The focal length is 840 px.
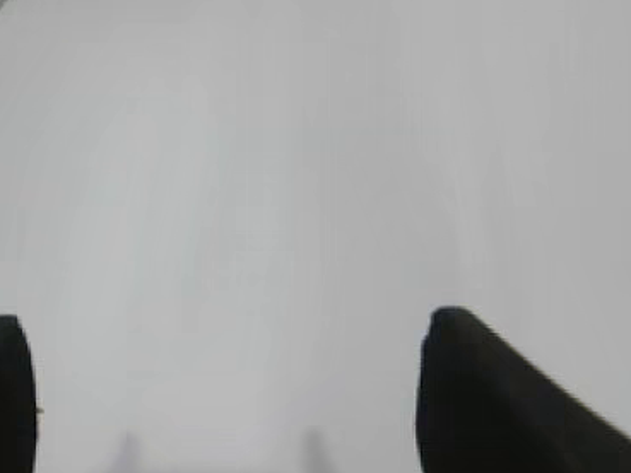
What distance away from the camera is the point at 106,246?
1.003 ft

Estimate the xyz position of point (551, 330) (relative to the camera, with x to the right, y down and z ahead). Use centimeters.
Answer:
(7.8, 3.1, 29.2)

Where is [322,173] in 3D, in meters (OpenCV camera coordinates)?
(0.003, -0.025, 0.329)

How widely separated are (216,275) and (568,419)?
216 mm

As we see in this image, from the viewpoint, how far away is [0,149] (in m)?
0.331

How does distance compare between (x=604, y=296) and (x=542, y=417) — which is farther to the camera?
(x=604, y=296)

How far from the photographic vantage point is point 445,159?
1.096ft

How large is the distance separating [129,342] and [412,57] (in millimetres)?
176

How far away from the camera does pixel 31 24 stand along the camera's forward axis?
14.77 inches

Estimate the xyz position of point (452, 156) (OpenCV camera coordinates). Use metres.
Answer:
(0.053, -0.032, 0.335)

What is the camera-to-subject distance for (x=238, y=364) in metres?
0.280

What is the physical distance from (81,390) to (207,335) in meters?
0.045

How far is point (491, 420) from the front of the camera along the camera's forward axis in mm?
98

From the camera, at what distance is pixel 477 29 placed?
37.8 centimetres

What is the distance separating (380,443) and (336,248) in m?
0.074

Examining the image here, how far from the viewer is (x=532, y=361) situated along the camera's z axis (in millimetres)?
285

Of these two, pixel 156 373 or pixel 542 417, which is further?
pixel 156 373

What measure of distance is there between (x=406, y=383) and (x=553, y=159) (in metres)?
0.115

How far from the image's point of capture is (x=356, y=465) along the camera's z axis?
263mm

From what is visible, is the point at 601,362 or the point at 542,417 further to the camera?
the point at 601,362

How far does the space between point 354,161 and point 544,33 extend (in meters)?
0.112
